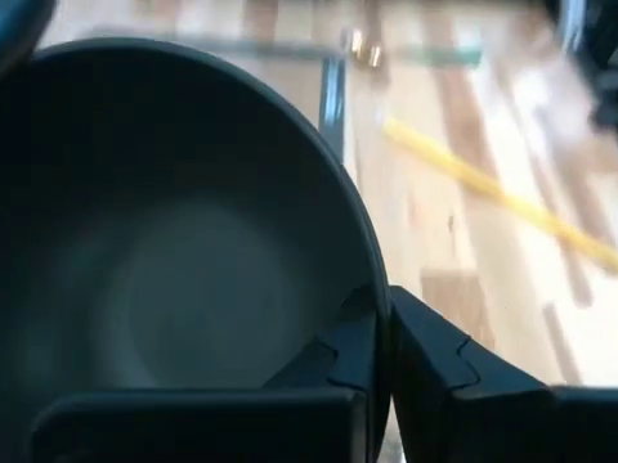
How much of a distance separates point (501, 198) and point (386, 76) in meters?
0.20

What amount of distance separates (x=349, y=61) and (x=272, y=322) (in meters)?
0.41

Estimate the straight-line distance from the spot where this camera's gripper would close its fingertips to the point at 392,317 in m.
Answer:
0.02

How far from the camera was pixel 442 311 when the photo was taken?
300mm

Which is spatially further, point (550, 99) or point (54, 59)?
point (550, 99)

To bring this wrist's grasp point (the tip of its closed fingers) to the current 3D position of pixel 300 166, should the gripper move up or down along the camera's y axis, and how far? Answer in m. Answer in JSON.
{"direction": "up", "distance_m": 0.039}

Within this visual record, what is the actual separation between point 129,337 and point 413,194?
27.3cm

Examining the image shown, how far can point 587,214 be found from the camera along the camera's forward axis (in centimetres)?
35.6

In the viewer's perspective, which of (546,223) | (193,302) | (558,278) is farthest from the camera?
(546,223)

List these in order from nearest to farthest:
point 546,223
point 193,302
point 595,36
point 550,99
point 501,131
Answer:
point 193,302, point 546,223, point 501,131, point 550,99, point 595,36

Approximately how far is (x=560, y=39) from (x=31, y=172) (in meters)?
0.62

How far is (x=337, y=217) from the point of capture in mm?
118

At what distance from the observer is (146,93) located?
0.405 ft

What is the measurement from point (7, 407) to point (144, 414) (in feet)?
0.46

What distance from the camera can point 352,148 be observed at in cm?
39.7

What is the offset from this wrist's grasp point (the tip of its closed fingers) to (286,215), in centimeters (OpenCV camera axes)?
(-2.6, -2.5, 2.8)

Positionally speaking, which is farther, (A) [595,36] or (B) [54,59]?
(A) [595,36]

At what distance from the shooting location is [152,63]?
4.47 inches

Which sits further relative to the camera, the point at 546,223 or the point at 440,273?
the point at 546,223

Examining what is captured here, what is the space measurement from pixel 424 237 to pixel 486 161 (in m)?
0.12

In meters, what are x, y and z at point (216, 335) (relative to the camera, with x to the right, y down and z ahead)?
(-0.032, 0.036, 0.147)

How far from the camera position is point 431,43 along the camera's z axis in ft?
1.67

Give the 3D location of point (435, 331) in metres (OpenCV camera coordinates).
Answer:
(0.024, 0.019, 0.076)

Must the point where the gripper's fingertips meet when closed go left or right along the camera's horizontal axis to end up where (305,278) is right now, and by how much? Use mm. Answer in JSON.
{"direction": "left", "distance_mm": 20}

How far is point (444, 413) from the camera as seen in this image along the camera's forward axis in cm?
5.9

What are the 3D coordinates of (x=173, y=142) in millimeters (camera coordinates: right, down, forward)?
(-43, -28, 136)

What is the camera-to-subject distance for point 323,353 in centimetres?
6.9
